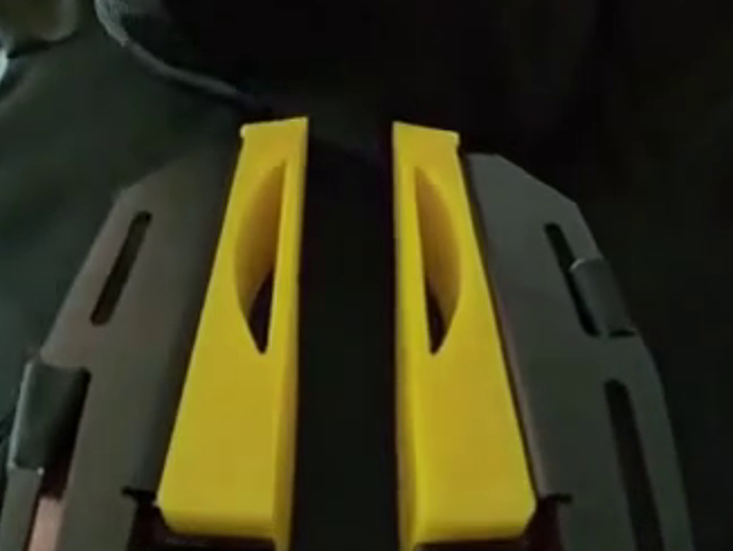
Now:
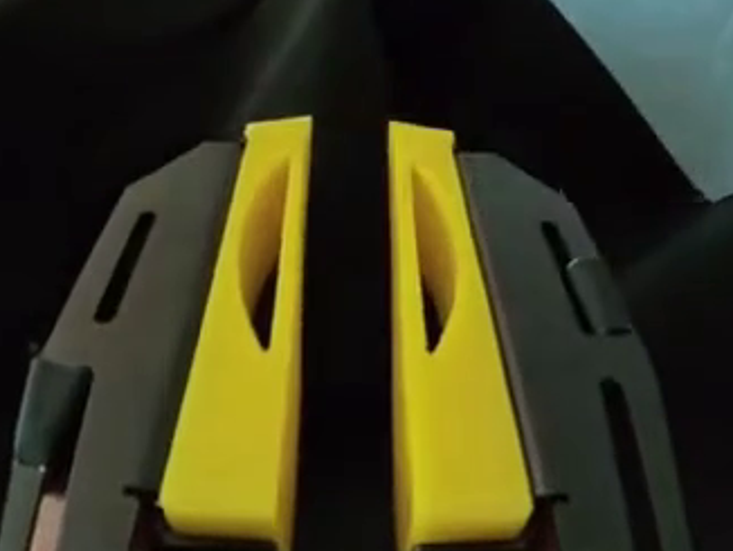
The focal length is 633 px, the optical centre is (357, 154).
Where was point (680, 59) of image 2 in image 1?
out of view
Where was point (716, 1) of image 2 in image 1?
out of view
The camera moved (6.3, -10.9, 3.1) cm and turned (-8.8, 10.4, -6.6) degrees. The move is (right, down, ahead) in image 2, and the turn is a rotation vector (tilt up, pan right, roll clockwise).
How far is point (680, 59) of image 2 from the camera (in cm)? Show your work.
Same point in image 1: out of view, so can't triangulate
Depth by eye ≈ 28.8 cm
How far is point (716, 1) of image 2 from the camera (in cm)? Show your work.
Same point in image 1: out of view, so can't triangulate
Depth by eye ≈ 30.1 cm
